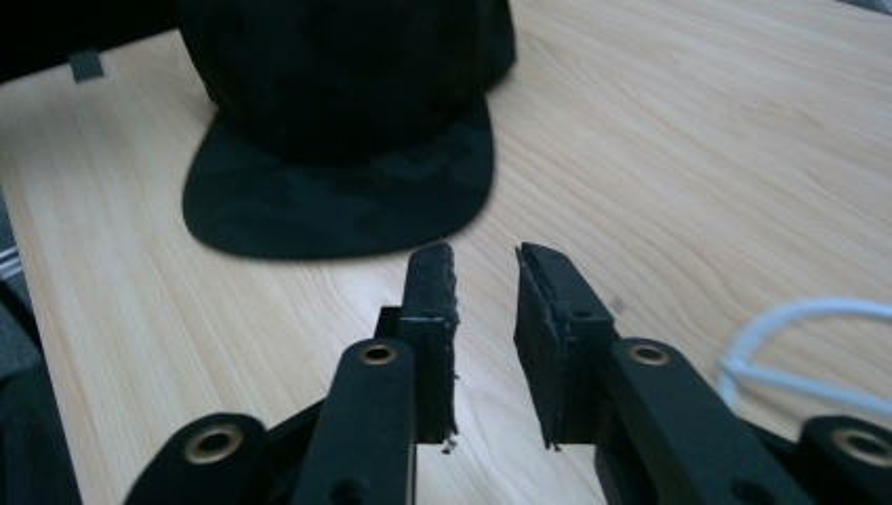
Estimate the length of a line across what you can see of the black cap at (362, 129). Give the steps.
Physical size ≈ 18.0 cm
Edge pixels: (209, 129), (489, 129)
Size in the image = 489 - 209 = 280 px
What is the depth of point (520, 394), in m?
0.18
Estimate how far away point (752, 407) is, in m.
0.17
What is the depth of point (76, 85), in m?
0.34
